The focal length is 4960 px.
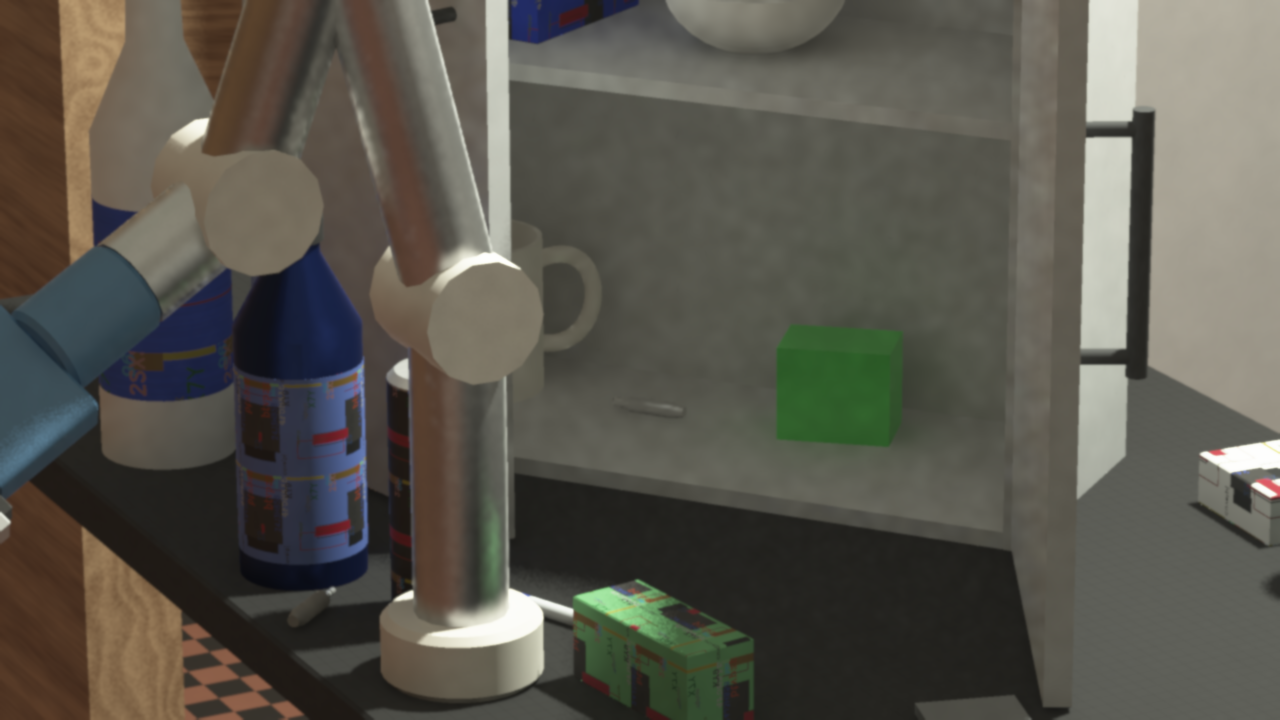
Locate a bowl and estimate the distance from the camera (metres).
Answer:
(755,22), 2.664 metres

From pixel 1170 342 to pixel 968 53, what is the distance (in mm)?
2085

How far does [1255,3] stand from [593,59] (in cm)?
209.1

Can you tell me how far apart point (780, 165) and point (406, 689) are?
0.500 m

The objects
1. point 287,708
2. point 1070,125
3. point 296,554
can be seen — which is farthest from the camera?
point 287,708

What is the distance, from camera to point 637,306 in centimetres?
288.3

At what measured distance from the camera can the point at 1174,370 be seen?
15.615 feet

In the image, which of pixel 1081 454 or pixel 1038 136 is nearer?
pixel 1038 136

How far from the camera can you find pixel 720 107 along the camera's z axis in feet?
9.257

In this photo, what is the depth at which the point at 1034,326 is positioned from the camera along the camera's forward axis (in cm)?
246.9

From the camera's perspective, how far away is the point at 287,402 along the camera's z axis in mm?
2553

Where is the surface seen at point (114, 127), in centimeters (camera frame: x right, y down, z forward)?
(-28.8, -12.7, 271.2)

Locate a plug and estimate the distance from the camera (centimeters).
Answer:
[310, 607], 254.2 centimeters

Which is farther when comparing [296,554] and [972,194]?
[972,194]

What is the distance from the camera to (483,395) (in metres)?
2.409

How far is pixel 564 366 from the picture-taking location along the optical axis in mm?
2901

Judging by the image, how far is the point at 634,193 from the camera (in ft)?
9.389

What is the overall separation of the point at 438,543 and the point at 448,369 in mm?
98

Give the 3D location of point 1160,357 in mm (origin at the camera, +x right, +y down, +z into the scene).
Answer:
(498, -2, 4747)
